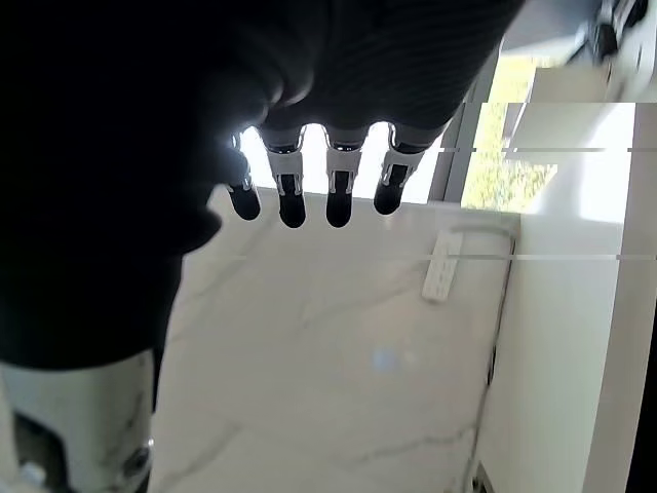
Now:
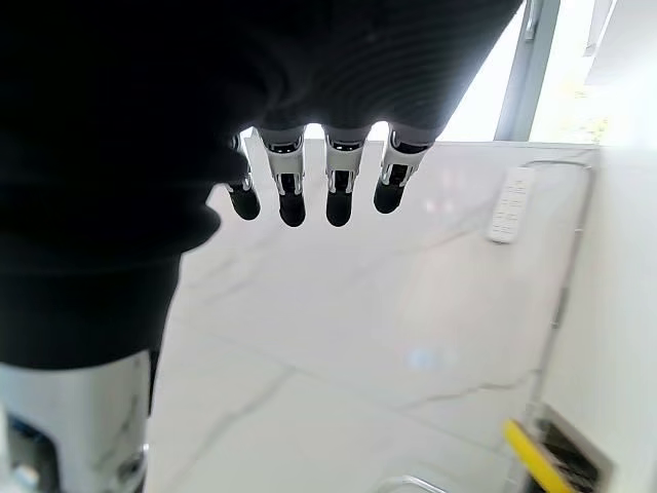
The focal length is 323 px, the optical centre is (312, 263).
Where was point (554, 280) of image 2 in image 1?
[484, 338]
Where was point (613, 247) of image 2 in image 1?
[527, 323]
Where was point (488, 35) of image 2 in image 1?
on the gripper
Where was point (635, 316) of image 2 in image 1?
[541, 406]
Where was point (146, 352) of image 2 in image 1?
on the gripper
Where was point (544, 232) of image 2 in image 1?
[474, 292]
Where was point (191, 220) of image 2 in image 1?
on the gripper
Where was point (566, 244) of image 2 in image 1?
[493, 304]
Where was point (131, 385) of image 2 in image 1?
on the gripper
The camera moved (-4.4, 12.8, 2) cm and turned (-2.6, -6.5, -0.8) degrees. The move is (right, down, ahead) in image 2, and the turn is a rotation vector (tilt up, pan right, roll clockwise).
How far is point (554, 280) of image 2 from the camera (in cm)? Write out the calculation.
Same point in image 1: (484, 338)
Lens distortion: small
Corrected for the turn = (484, 338) rotated by (2.6, 6.5, 0.8) degrees = (531, 330)
Parallax in y = 330 - 280 = 50 px
Pixels from centre = 330 - 263 = 67 px
Depth = (focal length * move down - pixels from centre * move ahead) / parallax = (323 * 12.8 - 67 * 2) / 50 = (4134.4 - 134) / 50 = 4000.4 / 50 = 80.0 cm
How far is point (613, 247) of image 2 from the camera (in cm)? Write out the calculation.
Same point in image 1: (527, 323)
Lens distortion: small
Corrected for the turn = (527, 323) rotated by (2.6, 6.5, 0.8) degrees = (582, 316)
Parallax in y = 316 - 247 = 69 px
Pixels from centre = 316 - 263 = 53 px
Depth = (focal length * move down - pixels from centre * move ahead) / parallax = (323 * 12.8 - 53 * 2) / 69 = (4134.4 - 106) / 69 = 4028.4 / 69 = 58.4 cm
